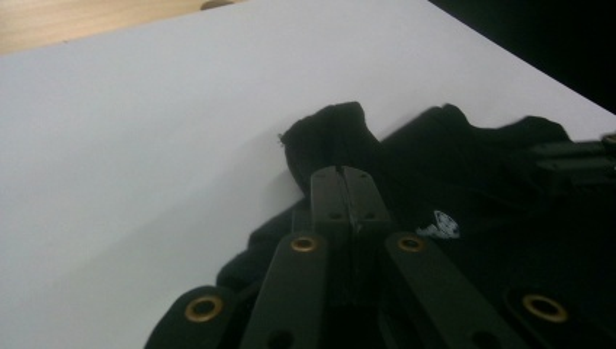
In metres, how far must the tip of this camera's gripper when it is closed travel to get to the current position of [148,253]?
0.104

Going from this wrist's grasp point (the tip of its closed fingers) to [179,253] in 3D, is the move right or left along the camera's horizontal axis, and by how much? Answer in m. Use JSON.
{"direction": "left", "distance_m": 0.075}

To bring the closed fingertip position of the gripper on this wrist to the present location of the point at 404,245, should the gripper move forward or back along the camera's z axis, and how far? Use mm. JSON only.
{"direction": "back", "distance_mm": 40}

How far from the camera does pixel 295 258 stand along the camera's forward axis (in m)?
0.068

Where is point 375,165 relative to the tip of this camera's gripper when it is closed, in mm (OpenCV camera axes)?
(32, -13, 83)

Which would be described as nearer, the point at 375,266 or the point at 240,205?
the point at 375,266

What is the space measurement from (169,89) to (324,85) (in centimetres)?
12.3

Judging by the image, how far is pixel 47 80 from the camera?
0.200m

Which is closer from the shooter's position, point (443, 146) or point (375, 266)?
point (375, 266)

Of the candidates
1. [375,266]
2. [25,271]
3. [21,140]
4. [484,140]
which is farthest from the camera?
[484,140]

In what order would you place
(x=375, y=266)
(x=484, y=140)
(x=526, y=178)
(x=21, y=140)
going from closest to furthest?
(x=375, y=266), (x=21, y=140), (x=526, y=178), (x=484, y=140)

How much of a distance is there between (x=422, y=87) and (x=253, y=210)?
0.214 m

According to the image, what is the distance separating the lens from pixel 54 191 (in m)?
0.163

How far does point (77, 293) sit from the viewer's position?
140mm

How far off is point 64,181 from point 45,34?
0.535 ft

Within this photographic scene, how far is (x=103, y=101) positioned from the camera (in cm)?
20.3

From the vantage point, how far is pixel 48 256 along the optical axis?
14.5cm

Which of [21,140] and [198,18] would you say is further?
[198,18]

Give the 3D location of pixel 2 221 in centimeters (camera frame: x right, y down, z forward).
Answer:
(-14.5, 2.2, 14.9)

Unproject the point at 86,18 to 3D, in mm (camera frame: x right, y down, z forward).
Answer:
(-193, -136, 272)

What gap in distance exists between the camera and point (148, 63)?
0.232 meters

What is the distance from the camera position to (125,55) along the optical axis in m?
0.230

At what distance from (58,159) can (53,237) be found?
48 millimetres

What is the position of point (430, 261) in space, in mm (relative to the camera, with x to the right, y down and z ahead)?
(26, 18, 66)

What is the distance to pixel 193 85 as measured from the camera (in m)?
0.231

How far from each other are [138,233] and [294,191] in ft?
0.293

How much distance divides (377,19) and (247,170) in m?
0.266
